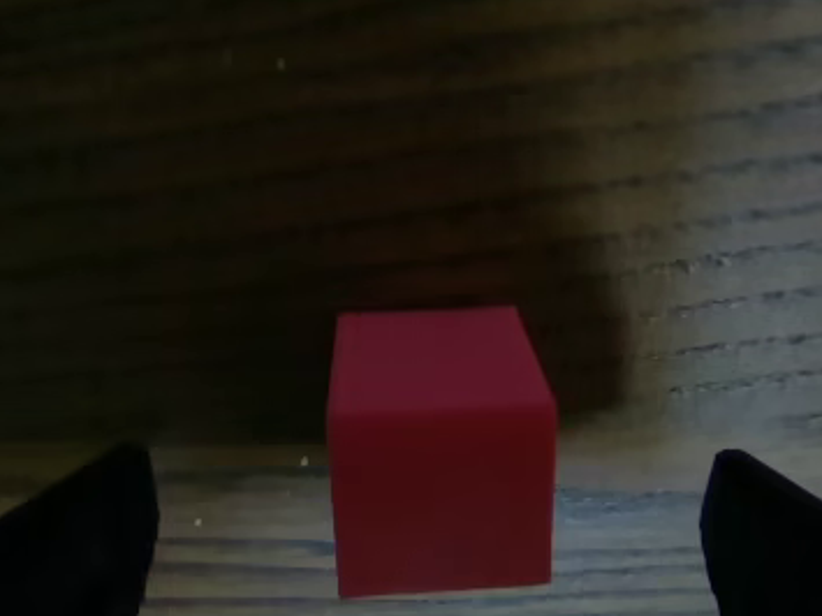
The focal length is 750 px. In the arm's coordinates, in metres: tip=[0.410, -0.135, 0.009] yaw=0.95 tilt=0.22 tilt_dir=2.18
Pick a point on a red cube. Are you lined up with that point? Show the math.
Red cube: pixel (443, 420)
Spot straight below the gripper: (422, 493)
Offset right in the image: about 0.001 m
Offset up in the image: about 0.018 m
Image right, in the arm's axes = (cos(yaw), sin(yaw)) = (cos(0.95), sin(0.95)) = (0.582, 0.813)
Image up, in the arm's axes = (-sin(yaw), cos(yaw)) = (-0.813, 0.582)
Move = offset right * image right + offset up * image up = 0.001 * (0.582, 0.813) + 0.018 * (-0.813, 0.582) = (-0.014, 0.011) m
Target = tip + move = (0.410, -0.135) + (-0.014, 0.011) = (0.396, -0.124) m
Length of the move = sqrt((-0.014)^2 + 0.011^2) = 0.018 m
Lined up (within 0.02 m)? 0.018 < 0.02, so yes
